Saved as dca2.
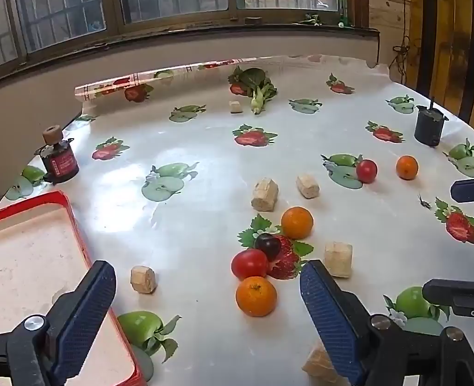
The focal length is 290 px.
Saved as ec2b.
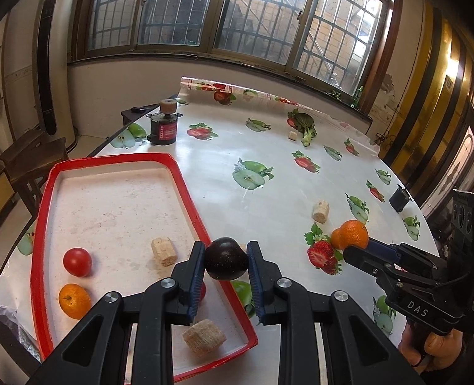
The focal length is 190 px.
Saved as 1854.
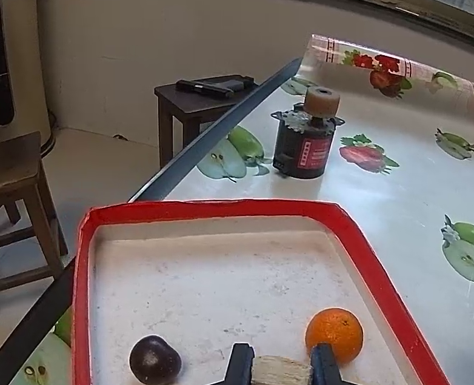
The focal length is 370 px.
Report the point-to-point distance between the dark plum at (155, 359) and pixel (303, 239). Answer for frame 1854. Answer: Best guess: 0.167 m.
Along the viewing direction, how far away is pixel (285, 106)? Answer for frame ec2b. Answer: Close to 0.614 m.
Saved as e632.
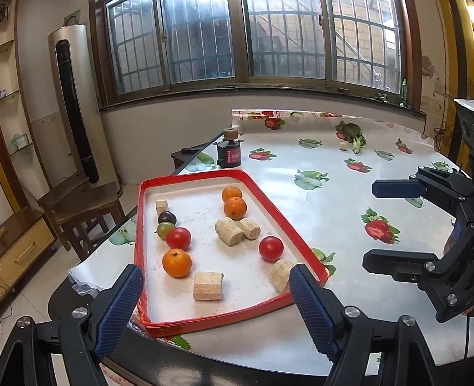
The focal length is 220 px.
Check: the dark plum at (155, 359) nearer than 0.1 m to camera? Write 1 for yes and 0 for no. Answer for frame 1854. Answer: 0
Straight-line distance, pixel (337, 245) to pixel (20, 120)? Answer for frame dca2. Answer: Straight line: 1.889 m.
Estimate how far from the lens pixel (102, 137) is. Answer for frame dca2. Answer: Close to 0.544 m.
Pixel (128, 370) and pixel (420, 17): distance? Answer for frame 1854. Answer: Around 1.388 m.
